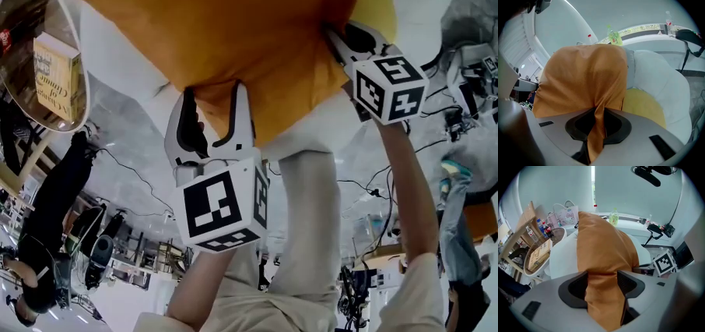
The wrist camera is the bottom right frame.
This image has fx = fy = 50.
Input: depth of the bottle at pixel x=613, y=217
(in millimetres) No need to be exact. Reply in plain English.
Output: From where the picture was taken, the bottle at pixel x=613, y=217 is about 466 mm away.
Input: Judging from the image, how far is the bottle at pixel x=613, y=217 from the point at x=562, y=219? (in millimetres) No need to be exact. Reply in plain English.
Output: Going straight from the bottle at pixel x=613, y=217 to the point at x=562, y=219 covers 669 mm.
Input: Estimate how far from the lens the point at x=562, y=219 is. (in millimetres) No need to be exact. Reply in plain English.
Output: Seen from the camera, the point at x=562, y=219 lies at a depth of 502 mm.
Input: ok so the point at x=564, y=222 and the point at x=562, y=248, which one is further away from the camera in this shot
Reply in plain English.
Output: Of the point at x=564, y=222 and the point at x=562, y=248, the one with the larger depth is the point at x=564, y=222.
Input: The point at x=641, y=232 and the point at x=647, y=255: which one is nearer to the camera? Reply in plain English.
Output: Between the point at x=641, y=232 and the point at x=647, y=255, the lens is nearest to the point at x=647, y=255.
